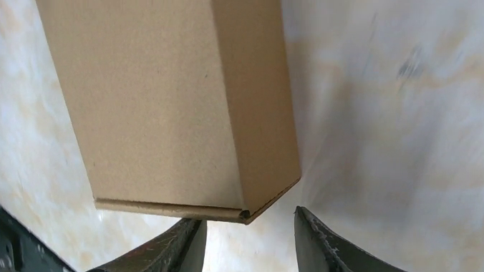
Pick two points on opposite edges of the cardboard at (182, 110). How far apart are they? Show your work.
Physical size: about 9.5 cm
Opposite edges: (69, 110), (291, 110)
Size in the image = 291 - 69 = 222 px
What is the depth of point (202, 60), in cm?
9.6
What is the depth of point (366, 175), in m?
0.133
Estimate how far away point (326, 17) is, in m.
0.123
